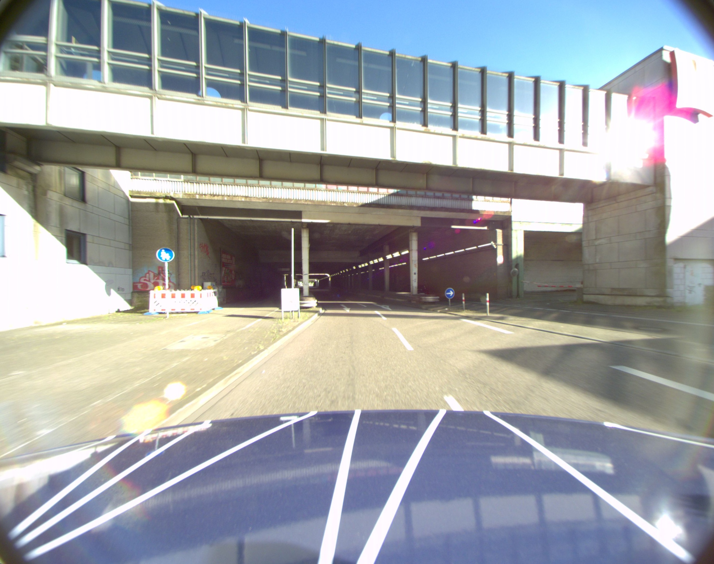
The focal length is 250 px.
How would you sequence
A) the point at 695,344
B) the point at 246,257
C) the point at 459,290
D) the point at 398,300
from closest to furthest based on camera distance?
the point at 695,344 < the point at 398,300 < the point at 459,290 < the point at 246,257

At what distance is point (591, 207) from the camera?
13.3 meters

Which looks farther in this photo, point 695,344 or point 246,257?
point 246,257

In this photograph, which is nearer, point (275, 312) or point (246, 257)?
point (275, 312)

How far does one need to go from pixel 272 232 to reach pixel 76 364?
59.7 feet

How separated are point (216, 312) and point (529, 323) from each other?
14.1m

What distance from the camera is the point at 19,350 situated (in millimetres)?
5974

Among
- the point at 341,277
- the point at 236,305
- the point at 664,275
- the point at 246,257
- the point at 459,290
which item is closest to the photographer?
the point at 664,275

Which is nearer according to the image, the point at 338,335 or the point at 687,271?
the point at 338,335

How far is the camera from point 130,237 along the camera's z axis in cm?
1331

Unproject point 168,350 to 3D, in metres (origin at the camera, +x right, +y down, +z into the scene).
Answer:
(-4.47, 1.54, 5.90)

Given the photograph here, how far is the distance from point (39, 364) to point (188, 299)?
6939 mm

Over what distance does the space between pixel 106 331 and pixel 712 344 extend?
1694 cm

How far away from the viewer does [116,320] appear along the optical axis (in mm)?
10383

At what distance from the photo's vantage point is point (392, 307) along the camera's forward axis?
16963 millimetres

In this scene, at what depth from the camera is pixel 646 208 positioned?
448 inches

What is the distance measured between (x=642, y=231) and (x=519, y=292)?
7530 millimetres

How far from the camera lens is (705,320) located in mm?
8831

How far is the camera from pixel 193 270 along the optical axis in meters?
14.2

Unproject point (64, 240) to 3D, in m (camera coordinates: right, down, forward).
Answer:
(-11.34, -1.71, 9.68)

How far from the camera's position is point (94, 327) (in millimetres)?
8841

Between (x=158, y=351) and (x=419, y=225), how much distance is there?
1577 centimetres

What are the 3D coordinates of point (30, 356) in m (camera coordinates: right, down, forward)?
(-7.20, 1.57, 5.51)
